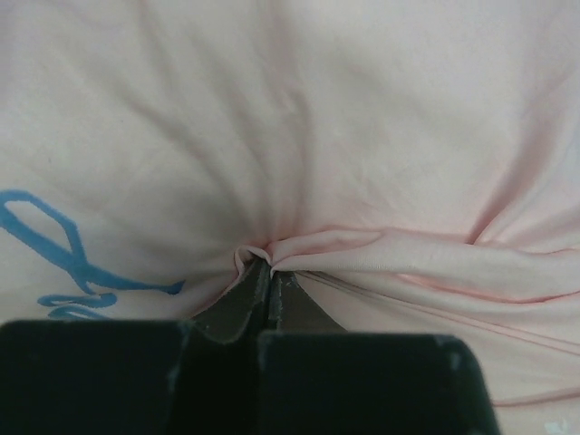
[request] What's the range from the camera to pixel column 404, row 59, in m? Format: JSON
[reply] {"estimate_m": 0.117}
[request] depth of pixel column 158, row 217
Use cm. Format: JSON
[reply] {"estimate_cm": 13.3}
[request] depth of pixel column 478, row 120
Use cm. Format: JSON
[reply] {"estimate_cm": 12.5}
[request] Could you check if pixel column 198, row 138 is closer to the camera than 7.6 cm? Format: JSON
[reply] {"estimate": false}
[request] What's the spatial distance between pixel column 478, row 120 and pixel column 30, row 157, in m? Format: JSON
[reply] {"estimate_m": 0.158}
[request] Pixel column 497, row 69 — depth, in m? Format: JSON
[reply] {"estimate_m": 0.122}
